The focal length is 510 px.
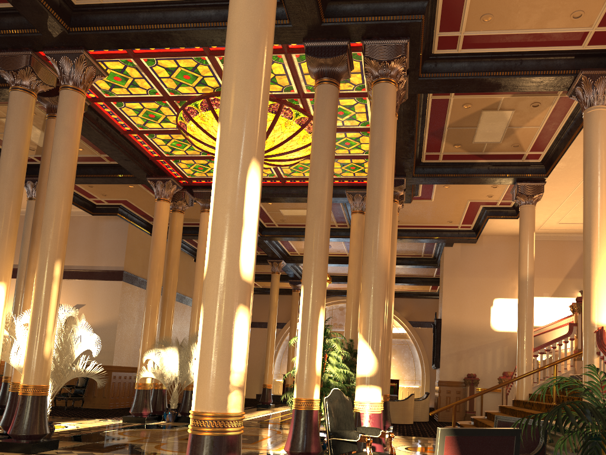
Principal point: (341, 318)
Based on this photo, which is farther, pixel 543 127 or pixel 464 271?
pixel 464 271

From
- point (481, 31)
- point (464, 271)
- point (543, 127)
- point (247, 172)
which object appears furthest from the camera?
point (464, 271)

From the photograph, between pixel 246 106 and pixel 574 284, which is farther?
pixel 574 284

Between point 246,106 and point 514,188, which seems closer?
point 246,106

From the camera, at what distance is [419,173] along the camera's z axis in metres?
11.8

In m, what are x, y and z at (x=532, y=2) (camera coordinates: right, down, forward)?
(2.43, -4.15, 6.76)

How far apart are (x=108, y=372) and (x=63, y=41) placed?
10.6 m

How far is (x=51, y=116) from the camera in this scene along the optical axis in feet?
28.4

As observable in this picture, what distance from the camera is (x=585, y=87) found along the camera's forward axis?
25.3 ft

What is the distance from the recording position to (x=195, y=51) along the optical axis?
805cm

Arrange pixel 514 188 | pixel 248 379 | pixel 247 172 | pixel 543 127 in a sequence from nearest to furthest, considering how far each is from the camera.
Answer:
pixel 247 172, pixel 543 127, pixel 514 188, pixel 248 379

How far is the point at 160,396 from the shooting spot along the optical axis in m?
12.8

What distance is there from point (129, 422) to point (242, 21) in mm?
10160

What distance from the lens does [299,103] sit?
9441 millimetres

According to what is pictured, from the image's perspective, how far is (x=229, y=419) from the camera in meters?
3.41

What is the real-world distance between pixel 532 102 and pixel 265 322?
22.2 meters

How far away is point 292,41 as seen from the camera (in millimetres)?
7286

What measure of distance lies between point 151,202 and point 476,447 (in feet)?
47.5

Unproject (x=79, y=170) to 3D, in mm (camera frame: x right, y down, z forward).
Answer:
(-6632, -3701, 12799)

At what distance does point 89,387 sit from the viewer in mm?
15945

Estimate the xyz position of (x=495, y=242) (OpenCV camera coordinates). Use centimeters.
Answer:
(511, -260, 1749)

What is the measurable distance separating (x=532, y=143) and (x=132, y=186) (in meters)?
10.3

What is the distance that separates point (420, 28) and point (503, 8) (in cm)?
114
